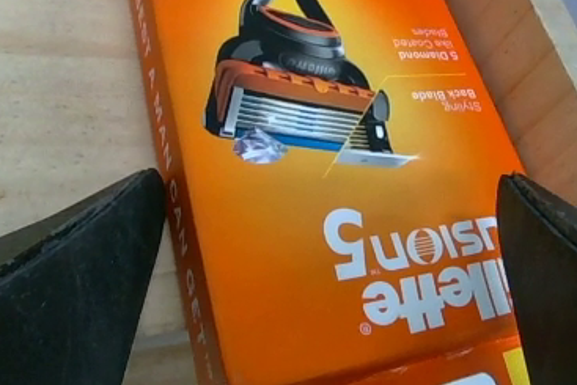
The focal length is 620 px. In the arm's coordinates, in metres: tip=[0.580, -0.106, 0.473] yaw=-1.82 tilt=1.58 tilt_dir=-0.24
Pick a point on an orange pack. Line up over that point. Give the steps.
Orange pack: at (334, 145)
Where the gripper would land: (330, 185)
Gap right in the picture ≈ 0.000 m
Gap up in the picture ≈ 0.011 m
Picture right, in the arm's axes = (cos(yaw), sin(yaw)) = (cos(-1.82), sin(-1.82)) = (-0.247, -0.969)
Picture up, in the arm's axes = (-sin(yaw), cos(yaw)) = (0.969, -0.247)
Move = gap right × picture right + gap up × picture up = 0.000 × (-0.247, -0.969) + 0.011 × (0.969, -0.247) = (0.011, -0.003) m
New position = tip + move = (0.580, -0.106) + (0.011, -0.003) = (0.591, -0.109) m
Distance to move = √(0.011² + (-0.003)²) = 0.011 m
Lined up already (within 0.02 m)? 0.011 < 0.02, so yes
